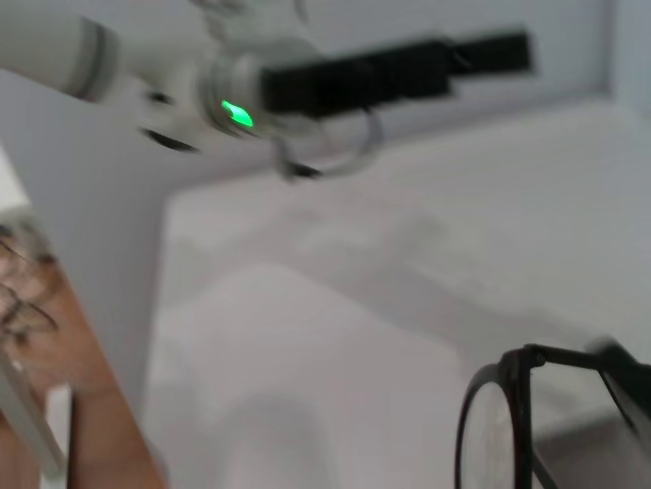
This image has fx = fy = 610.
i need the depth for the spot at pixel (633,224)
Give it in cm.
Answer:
Close to 55.3 cm.
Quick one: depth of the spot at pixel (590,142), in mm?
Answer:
It's about 667 mm away.
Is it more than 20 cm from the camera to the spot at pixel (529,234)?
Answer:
Yes
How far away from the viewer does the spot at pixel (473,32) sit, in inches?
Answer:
About 28.8 in from the camera.
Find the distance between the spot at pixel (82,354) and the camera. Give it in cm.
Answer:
Estimated at 154.8 cm.
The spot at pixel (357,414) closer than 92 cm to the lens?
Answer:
Yes
